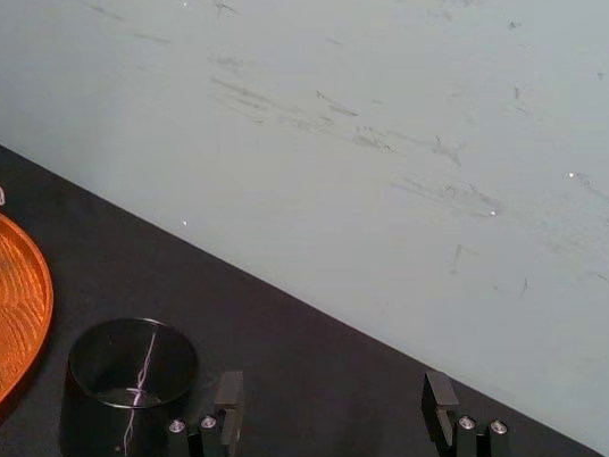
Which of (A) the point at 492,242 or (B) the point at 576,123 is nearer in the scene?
(B) the point at 576,123

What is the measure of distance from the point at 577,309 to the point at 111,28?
485 millimetres

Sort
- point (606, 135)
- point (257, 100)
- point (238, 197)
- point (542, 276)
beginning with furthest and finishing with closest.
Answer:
point (238, 197), point (257, 100), point (542, 276), point (606, 135)

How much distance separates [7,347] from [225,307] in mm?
160

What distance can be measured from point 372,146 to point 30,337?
0.939ft

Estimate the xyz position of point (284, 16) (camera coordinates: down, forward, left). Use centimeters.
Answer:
(-17.2, 37.3, 1.6)

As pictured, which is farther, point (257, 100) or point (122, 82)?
point (122, 82)

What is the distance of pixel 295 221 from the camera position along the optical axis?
0.423 metres

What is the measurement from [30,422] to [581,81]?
41.4 centimetres

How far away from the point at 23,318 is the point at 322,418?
21.3 centimetres

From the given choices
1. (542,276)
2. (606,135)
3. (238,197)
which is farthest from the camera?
(238,197)

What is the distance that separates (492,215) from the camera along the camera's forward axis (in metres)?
0.363

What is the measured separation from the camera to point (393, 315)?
0.418 m

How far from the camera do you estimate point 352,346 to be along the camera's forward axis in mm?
397

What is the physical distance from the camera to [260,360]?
1.126ft

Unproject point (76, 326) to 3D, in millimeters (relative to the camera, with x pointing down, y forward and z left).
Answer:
(69, 313, 159)

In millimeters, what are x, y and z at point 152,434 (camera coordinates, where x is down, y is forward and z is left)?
(103, 219, 76)

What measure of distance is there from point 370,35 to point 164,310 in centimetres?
27.2

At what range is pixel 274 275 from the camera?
0.449m

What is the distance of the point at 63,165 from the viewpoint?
1.636 ft

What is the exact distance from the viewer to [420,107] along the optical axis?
1.174 feet

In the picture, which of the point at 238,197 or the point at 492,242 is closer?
the point at 492,242

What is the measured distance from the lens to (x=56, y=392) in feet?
0.863
